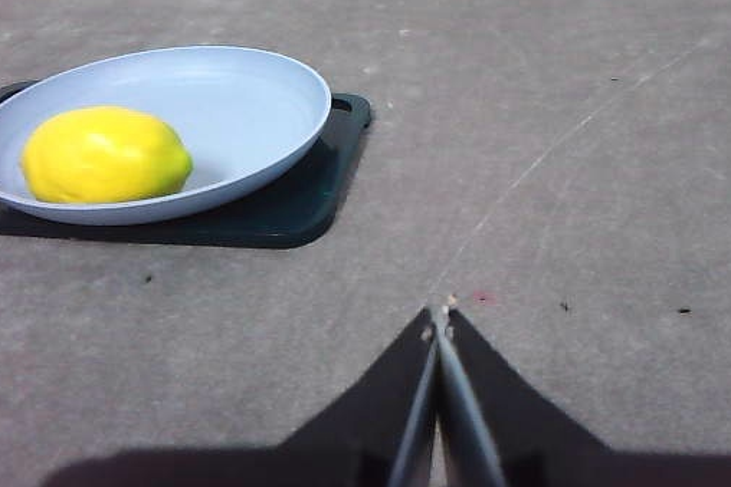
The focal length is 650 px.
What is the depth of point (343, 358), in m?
0.273
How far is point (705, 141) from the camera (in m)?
0.413
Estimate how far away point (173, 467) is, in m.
0.056
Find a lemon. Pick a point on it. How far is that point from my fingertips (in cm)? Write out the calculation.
Where the fingertips would meet: pixel (444, 356), depth ≈ 12.3 cm
Lemon: pixel (92, 152), depth ≈ 30.0 cm
Ahead = object depth - fingertip depth = 30.0 - 12.3 = 17.7 cm
Right of the fingertips ≈ -16.0 cm
Down from the fingertips ≈ -5.2 cm
Distance = √(ahead² + right² + down²) = √(17.7² + (-16.0)² + (-5.2)²) = 24.4 cm
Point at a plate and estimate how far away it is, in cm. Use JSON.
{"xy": [246, 109], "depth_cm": 42.4}
